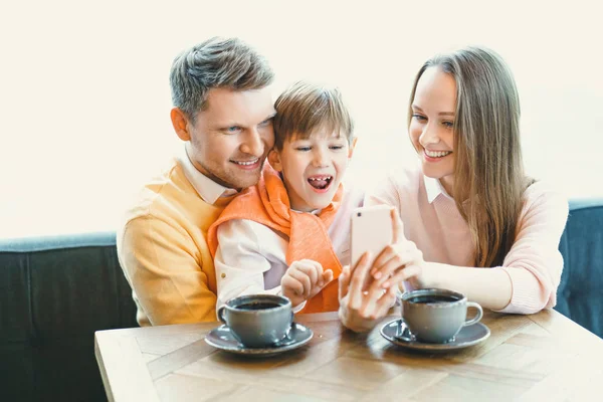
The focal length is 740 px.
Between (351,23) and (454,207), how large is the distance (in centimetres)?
98

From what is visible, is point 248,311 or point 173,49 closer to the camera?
point 248,311

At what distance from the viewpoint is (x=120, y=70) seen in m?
2.48

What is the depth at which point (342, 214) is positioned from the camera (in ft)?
6.19

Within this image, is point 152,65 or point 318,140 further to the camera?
point 152,65

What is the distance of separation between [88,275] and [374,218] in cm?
109

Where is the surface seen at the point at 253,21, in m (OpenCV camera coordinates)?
(-0.16, -0.61, 2.51)

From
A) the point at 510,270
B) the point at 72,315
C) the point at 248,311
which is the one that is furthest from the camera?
the point at 72,315

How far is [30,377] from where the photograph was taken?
6.72 ft

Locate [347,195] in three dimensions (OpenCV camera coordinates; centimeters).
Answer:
(12, -1, 194)

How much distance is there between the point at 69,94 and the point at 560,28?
1.86m

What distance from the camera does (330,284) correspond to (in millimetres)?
1752

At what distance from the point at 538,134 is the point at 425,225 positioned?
1.33 metres

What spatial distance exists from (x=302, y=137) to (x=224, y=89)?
0.21m

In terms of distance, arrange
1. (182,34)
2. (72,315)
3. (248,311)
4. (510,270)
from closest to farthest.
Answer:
(248,311), (510,270), (72,315), (182,34)

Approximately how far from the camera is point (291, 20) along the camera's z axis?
8.35ft

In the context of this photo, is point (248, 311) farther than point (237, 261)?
No

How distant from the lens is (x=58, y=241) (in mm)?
2070

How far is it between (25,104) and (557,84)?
2.02 m

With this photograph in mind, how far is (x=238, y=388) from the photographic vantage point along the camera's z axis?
3.82 feet

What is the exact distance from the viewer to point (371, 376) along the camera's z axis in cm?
119

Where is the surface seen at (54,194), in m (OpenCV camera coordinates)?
(-0.85, -0.02, 2.57)

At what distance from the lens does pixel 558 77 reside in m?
2.97
